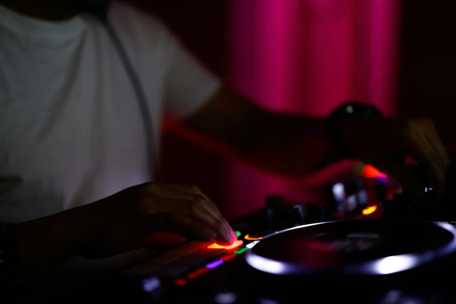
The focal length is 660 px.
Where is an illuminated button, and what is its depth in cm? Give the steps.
Location: (227, 247)
Endpoints: (208, 247), (241, 243)
Apparent size = √((241 − 208)² + (247 − 243)²) = 33 px
Physical size ≈ 4.0 cm
Distance from the camera = focal length × physical size ÷ apparent size = 660 × 4.0 ÷ 33 = 80.0 cm
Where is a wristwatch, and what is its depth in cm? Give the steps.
Location: (343, 119)
Endpoints: (331, 145), (363, 103)
Apparent size = √((363 − 331)² + (145 − 103)²) = 53 px
Physical size ≈ 9.0 cm
Distance from the camera = focal length × physical size ÷ apparent size = 660 × 9.0 ÷ 53 = 112.1 cm
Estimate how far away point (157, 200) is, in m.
0.85
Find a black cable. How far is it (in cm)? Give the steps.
Location: (135, 88)
Endpoints: (106, 6), (153, 179)
Apparent size = √((153 − 106)² + (179 − 6)²) = 179 px
Physical size ≈ 37.6 cm
Distance from the camera = focal length × physical size ÷ apparent size = 660 × 37.6 ÷ 179 = 138.6 cm
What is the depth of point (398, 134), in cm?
96.1
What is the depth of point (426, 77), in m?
1.65
